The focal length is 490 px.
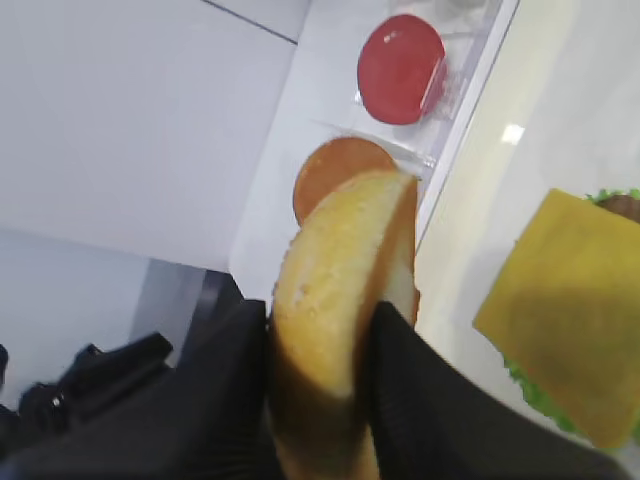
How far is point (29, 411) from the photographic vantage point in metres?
0.35

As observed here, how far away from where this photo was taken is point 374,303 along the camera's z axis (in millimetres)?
110

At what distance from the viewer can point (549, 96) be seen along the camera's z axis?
1.017 feet

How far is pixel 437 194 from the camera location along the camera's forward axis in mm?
393

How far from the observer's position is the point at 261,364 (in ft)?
0.36

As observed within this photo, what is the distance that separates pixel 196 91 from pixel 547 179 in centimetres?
62.0

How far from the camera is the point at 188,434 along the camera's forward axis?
0.203 feet

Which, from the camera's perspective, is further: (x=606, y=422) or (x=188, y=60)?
(x=188, y=60)

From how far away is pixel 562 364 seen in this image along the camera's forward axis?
0.689 ft

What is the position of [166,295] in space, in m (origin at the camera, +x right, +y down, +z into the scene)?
(-0.369, 0.166, 1.155)

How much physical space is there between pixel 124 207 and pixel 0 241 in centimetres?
56.4

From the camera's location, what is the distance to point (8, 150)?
28.07 inches

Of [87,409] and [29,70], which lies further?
[29,70]

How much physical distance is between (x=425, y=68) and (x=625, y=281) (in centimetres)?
25.5

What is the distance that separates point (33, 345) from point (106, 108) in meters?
0.83

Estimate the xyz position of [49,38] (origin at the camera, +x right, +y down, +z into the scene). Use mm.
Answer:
(-383, -262, 690)

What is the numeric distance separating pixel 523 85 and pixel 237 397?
31.0 centimetres

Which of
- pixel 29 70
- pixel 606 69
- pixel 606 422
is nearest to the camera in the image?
pixel 606 422

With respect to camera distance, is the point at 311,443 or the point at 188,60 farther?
the point at 188,60

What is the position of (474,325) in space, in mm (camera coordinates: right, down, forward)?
(82, 54, 265)

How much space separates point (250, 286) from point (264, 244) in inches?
2.74

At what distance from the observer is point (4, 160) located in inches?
28.15

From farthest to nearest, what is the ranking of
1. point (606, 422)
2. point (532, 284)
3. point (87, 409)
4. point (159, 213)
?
point (159, 213) > point (87, 409) > point (532, 284) > point (606, 422)
